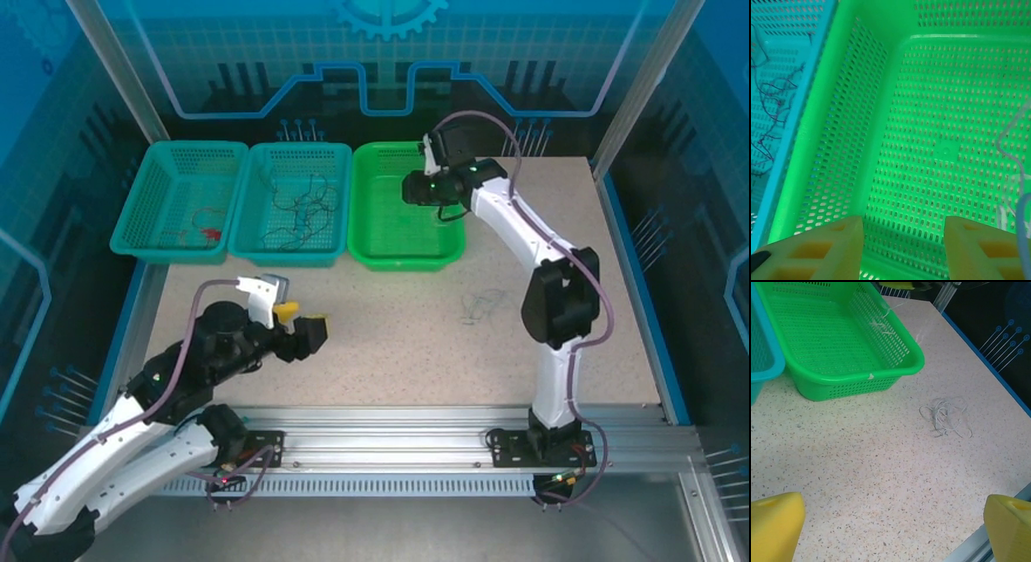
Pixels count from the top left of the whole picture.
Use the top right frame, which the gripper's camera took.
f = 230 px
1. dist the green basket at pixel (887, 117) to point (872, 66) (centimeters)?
Going straight from the green basket at pixel (887, 117) to point (872, 66) covers 6.7 centimeters.
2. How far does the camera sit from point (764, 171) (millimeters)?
Looking through the camera, point (764, 171) is about 359 millimeters away.
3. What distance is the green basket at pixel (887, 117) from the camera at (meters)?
The camera sees the green basket at pixel (887, 117) at a depth of 0.305 meters.
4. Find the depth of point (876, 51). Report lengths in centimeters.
The estimated depth of point (876, 51) from the camera is 29.8 centimeters.
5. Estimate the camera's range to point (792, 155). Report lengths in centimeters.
Point (792, 155) appears at a camera distance of 22.4 centimeters.
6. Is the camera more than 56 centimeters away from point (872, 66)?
Nope.
